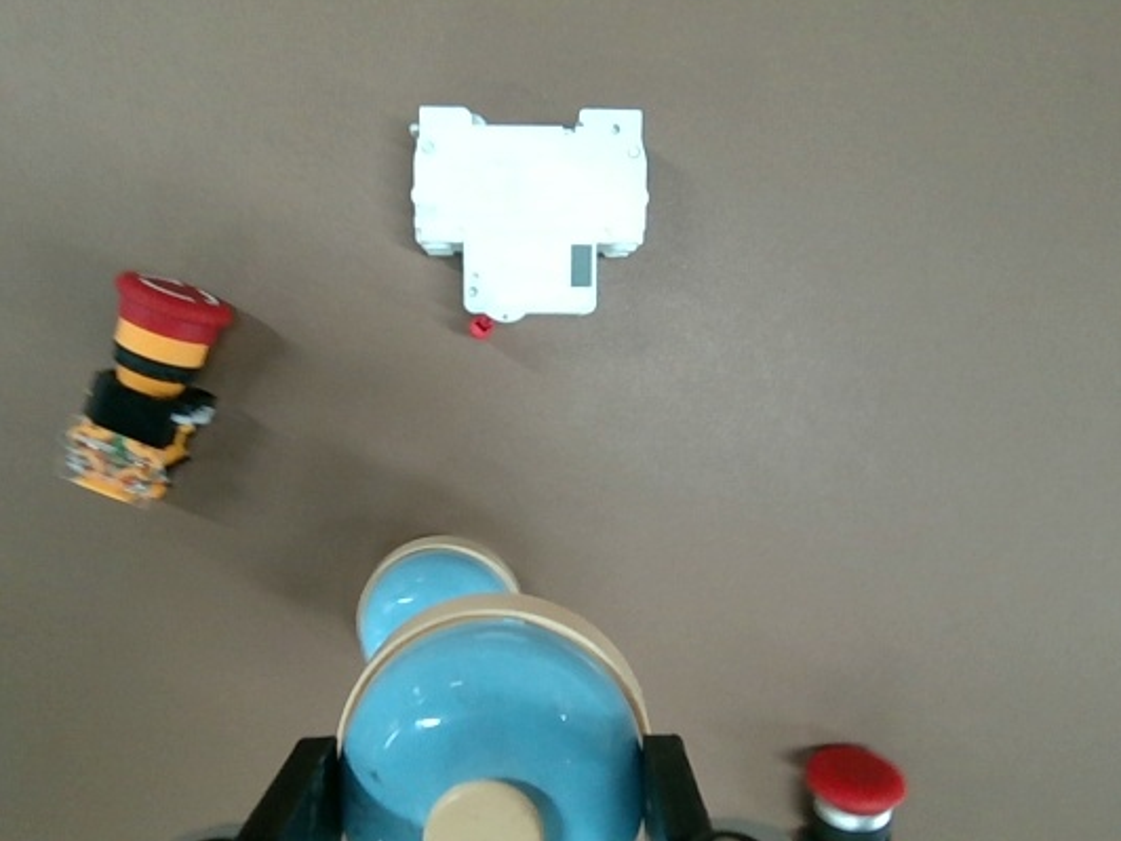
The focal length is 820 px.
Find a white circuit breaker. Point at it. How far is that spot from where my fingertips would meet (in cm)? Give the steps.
Where the fingertips would meet: pixel (488, 772), depth ≈ 16.4 cm
White circuit breaker: pixel (534, 199), depth ≈ 26.9 cm
Ahead = object depth − fingertip depth = 26.9 − 16.4 = 10.5 cm
Right of the fingertips ≈ 0.8 cm
Down from the fingertips ≈ -15.1 cm
Distance = √(ahead² + right² + down²) = √(10.5² + 0.8² + (-15.1)²) = 18.4 cm
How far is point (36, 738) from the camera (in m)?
0.33
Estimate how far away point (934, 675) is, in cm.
33.9
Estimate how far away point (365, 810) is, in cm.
14.4
